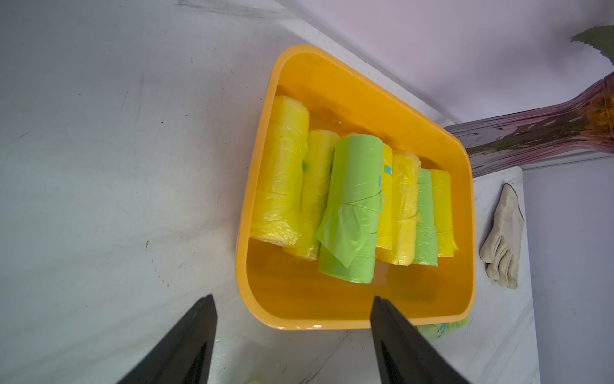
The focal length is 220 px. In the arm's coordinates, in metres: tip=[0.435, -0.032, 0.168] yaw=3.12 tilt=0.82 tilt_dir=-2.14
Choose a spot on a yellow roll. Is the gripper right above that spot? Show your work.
Yellow roll: at (276, 213)
Where the gripper would land: (234, 269)
Error right in the image ≈ 0.022 m
Error up in the image ≈ 0.049 m
Image right, in the arm's axes = (cos(yaw), sin(yaw)) = (cos(3.12), sin(3.12)) = (-1.000, 0.022)
Image up, in the arm's axes = (-sin(yaw), cos(yaw)) = (-0.022, -1.000)
Move = error right × image right + error up × image up = 0.022 × (-1.000, 0.022) + 0.049 × (-0.022, -1.000) = (-0.023, -0.049) m
New position = tip + move = (0.435, -0.032) + (-0.023, -0.049) = (0.412, -0.081) m
Distance to move = √((-0.023)² + (-0.049)²) = 0.054 m
Lined up (within 0.02 m)? 0.054 ≥ 0.02, so no
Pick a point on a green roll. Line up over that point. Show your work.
Green roll: at (427, 250)
Where the gripper would land: (234, 269)
Error right in the image ≈ 0.250 m
Error up in the image ≈ 0.013 m
Image right, in the arm's axes = (cos(yaw), sin(yaw)) = (cos(3.12), sin(3.12)) = (-1.000, 0.022)
Image up, in the arm's axes = (-sin(yaw), cos(yaw)) = (-0.022, -1.000)
Move = error right × image right + error up × image up = 0.250 × (-1.000, 0.022) + 0.013 × (-0.022, -1.000) = (-0.250, -0.007) m
New position = tip + move = (0.435, -0.032) + (-0.250, -0.007) = (0.185, -0.039) m
Distance to move = √((-0.250)² + (-0.007)²) = 0.250 m
Lined up before the move (within 0.02 m)? 0.250 ≥ 0.02, so no
